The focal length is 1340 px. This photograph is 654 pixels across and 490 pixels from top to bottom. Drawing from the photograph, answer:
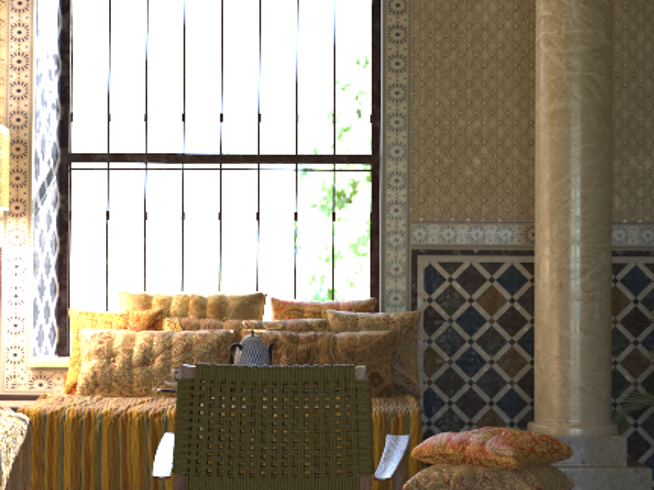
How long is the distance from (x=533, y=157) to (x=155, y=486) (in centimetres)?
398

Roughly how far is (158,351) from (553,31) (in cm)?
377

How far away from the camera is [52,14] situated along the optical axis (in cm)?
1158

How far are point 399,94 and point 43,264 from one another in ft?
10.8

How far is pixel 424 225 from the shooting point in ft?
35.4

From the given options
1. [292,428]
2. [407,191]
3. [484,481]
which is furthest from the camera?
[407,191]

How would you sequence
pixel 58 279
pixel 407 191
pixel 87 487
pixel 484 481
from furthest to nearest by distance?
pixel 58 279 > pixel 407 191 > pixel 87 487 > pixel 484 481

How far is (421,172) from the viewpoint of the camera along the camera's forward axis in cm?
1081

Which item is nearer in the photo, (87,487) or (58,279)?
(87,487)

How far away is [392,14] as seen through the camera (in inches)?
429

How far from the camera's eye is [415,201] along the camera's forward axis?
35.4 feet

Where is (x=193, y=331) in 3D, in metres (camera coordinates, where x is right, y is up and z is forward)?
(-1.01, -0.66, 10.19)

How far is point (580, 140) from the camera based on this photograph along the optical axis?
32.3 ft

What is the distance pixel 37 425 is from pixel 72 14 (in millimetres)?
4163

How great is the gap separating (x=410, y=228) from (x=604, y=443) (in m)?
2.36

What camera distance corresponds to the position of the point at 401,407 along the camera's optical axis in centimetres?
956

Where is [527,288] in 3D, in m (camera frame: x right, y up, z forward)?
(1.61, -0.35, 10.72)

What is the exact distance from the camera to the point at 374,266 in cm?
1173

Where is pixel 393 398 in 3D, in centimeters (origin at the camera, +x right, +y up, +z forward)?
(50, -114, 997)

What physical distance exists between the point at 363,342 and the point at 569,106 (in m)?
2.31

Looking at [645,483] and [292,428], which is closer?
[292,428]

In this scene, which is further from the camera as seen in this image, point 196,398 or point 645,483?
point 645,483

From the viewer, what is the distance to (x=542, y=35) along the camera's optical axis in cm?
1006
